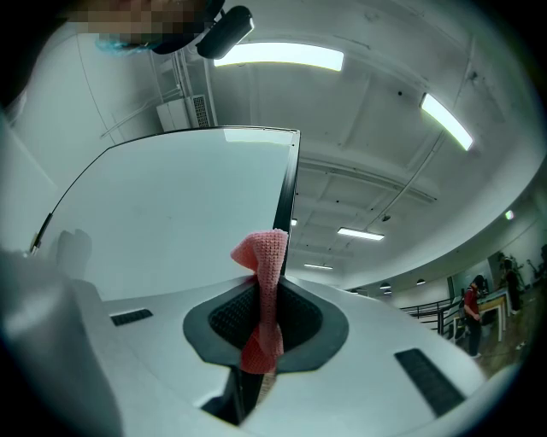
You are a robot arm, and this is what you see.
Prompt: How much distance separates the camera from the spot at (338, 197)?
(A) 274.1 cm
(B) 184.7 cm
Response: A

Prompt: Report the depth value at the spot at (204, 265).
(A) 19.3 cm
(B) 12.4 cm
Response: B

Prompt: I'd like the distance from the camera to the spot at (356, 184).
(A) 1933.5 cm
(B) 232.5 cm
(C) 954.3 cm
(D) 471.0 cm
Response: B

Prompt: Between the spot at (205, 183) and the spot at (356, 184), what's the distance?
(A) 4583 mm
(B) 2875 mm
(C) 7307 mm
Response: B

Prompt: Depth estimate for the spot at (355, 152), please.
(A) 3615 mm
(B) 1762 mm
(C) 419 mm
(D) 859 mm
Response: B

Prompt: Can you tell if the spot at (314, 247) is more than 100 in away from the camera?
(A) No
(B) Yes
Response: B

